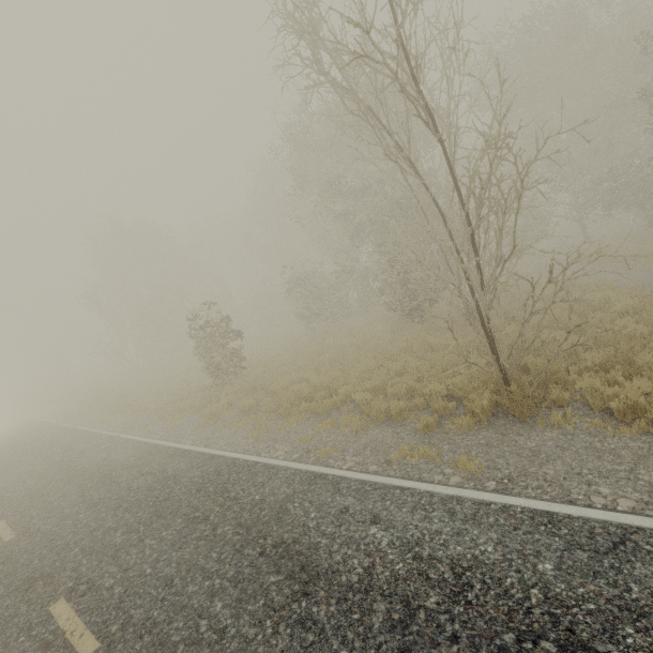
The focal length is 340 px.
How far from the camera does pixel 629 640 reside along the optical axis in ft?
8.48

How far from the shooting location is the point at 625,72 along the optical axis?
2009 centimetres

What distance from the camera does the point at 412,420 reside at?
7.45m

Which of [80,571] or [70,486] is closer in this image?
[80,571]

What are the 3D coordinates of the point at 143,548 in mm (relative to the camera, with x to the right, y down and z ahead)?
(-2860, 3483, 5426)

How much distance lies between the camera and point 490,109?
998 inches

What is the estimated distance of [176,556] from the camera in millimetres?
5030

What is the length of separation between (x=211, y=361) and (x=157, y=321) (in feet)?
58.5

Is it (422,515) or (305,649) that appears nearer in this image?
(305,649)

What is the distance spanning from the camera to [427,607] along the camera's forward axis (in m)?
3.26

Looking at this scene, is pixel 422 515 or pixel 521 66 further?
pixel 521 66

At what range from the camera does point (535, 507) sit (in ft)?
13.4

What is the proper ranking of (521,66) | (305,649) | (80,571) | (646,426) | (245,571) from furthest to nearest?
(521,66) → (80,571) → (646,426) → (245,571) → (305,649)

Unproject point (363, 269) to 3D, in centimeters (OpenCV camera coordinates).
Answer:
(237, -367, 2182)

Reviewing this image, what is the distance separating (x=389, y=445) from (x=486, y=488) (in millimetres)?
2176

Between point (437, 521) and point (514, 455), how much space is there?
1.94 meters

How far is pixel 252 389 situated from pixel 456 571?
11.4 meters

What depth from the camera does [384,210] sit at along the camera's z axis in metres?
17.7

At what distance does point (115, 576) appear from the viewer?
4987 mm

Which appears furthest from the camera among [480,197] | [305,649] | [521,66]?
[521,66]

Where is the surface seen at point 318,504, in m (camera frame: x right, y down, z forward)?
(-0.12, 2.74, 5.29)

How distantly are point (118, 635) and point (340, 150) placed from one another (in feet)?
70.6
